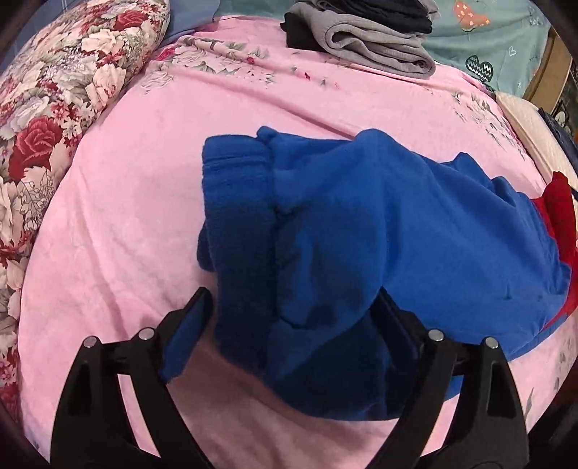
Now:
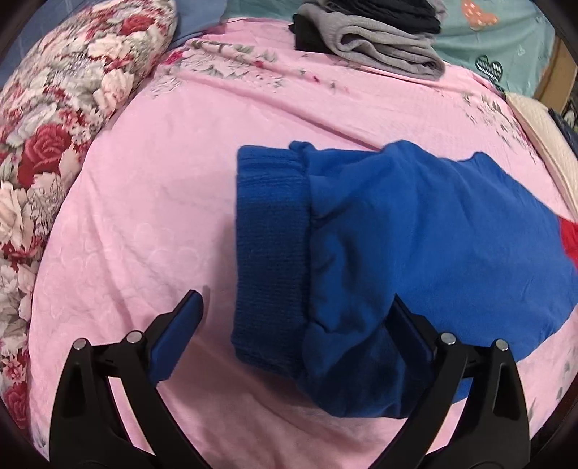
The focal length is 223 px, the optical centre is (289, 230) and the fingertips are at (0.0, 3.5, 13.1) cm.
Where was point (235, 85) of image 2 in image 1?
[227, 80]
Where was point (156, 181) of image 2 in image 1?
[145, 174]
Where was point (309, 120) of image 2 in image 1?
[300, 114]
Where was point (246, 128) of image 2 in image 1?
[237, 122]
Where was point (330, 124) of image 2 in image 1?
[320, 118]
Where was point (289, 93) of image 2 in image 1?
[280, 88]
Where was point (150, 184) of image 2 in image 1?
[140, 177]
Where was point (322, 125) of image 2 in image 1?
[312, 120]
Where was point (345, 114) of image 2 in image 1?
[334, 109]
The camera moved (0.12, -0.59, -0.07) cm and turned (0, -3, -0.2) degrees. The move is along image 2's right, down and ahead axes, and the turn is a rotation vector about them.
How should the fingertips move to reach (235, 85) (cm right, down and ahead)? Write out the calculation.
Same point in image 1: (227, 80)
Lens distortion: too large to triangulate
Depth: about 23.2 cm
Right of the camera: about -6.8 cm
Down from the camera: about -18.3 cm
Offset = (right, down, depth) - fingertips = (-6.8, -18.3, 23.2) - (0.0, 3.5, 13.1) = (-6.8, -21.8, 10.1) cm
Between the fingers? no
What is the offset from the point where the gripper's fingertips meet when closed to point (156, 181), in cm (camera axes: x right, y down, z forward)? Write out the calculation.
Same point in image 1: (145, 174)
Lens distortion: too large to triangulate
Depth: about 16.5 cm
Right of the camera: about -11.5 cm
Down from the camera: about -4.2 cm
Offset = (right, down, depth) - fingertips = (-11.5, -4.2, 16.5) - (0.0, 3.5, 13.1) = (-11.5, -7.7, 3.4) cm
Between the fingers? no
